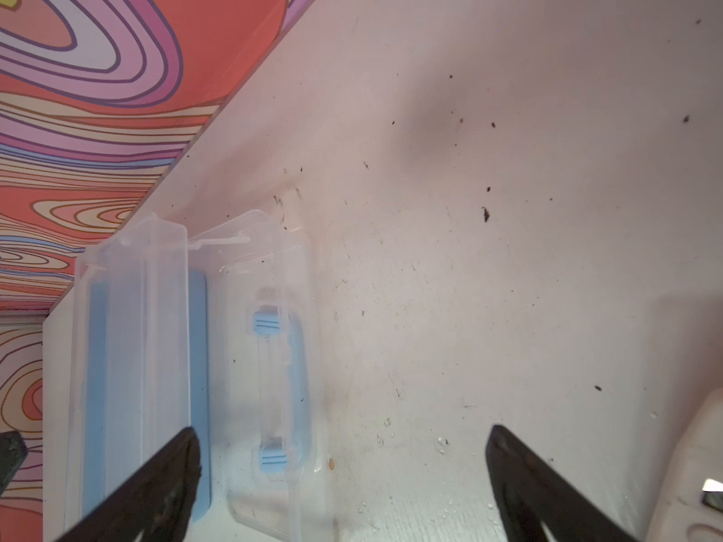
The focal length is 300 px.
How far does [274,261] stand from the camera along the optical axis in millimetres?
294

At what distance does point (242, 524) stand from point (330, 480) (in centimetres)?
12.1

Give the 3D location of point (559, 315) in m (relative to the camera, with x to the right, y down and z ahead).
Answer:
(0.108, 0.023, 0.176)

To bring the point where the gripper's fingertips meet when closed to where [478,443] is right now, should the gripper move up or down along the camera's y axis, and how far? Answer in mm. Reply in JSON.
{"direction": "down", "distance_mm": 48}

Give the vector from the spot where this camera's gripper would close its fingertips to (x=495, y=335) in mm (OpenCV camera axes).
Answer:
(89, -13, 97)

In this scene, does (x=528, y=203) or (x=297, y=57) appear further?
(x=297, y=57)

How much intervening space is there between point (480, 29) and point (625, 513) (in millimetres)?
272

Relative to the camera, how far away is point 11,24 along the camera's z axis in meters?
0.260

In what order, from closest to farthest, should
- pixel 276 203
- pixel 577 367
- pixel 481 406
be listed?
pixel 577 367 → pixel 481 406 → pixel 276 203

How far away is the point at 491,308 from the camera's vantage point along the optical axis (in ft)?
0.634

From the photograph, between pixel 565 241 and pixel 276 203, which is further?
pixel 276 203

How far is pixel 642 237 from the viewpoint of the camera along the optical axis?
0.163 metres

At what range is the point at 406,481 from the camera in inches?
8.27

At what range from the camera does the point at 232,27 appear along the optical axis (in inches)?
12.82

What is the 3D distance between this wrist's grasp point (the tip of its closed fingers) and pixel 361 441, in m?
0.152

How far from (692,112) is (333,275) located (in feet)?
0.720

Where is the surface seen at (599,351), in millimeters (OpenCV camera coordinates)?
(122, 39, 167)

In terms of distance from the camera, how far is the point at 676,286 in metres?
0.155

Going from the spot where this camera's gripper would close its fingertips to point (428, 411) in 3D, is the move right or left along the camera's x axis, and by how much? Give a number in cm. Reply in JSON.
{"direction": "right", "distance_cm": 5.2}

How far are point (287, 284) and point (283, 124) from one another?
15.4 cm

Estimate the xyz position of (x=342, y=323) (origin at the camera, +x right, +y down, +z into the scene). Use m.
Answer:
(-0.017, 0.040, 0.247)

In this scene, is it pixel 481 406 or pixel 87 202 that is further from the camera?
pixel 87 202

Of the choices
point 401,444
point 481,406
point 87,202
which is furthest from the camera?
point 87,202

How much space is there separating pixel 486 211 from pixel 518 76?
81mm

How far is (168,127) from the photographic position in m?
0.401

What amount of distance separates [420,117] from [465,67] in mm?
40

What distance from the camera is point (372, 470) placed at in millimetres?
223
